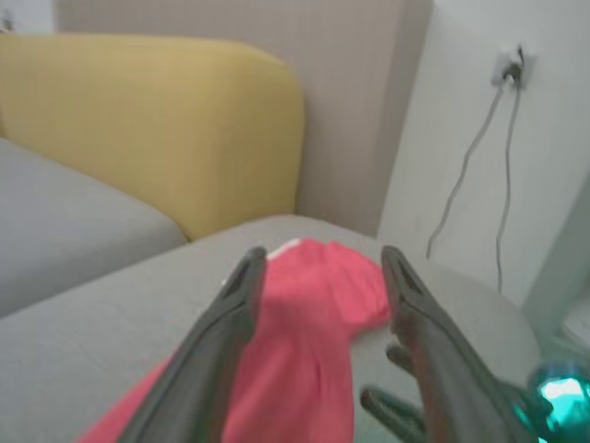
The spot at pixel (217, 239) is at a depth of 20.3 in.
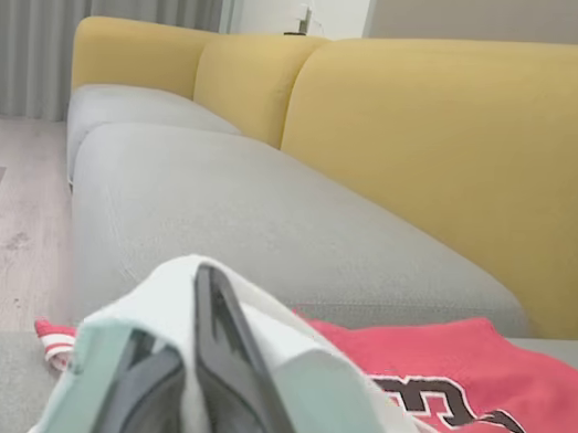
The spot at pixel (212, 106) is at a depth of 94.0 in.
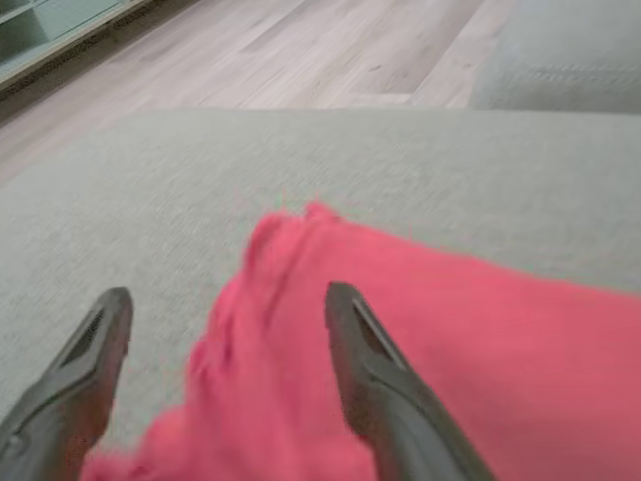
The spot at pixel (189, 242) is at a depth of 10.1 in.
